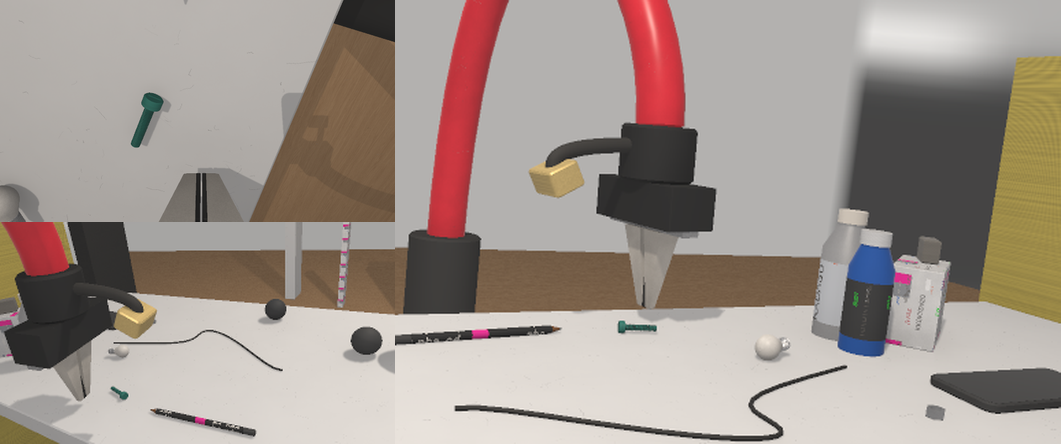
Operator: How far apart are the bulb at pixel 10,205 and the spot at pixel 192,64 in real space, point to point? Report lengths in centimeters. Roughly is fine. Tell me briefly.
Robot: Best guess: 16 centimetres.
Operator: Depth estimate for the bulb at pixel 10,205, please. Report lengths in centimeters. Roughly is fine. Tell me briefly.
Robot: Estimated at 16 centimetres.
Operator: Tell me how far it is between the spot at pixel 63,118 and the bolt at pixel 150,106. Report lengths in centimeters. Roughly is fine. Tell me briefly.
Robot: About 6 centimetres.
Operator: Which is further into the scene, the bolt at pixel 150,106 or the spot at pixel 381,79? Answer in a sentence.
Robot: The spot at pixel 381,79 lies farther out.
Operator: In this picture, how far from the camera is the spot at pixel 322,55? Report lengths in centimeters. Roughly is fine. Answer in a sentence.
Robot: The depth is 83 centimetres.
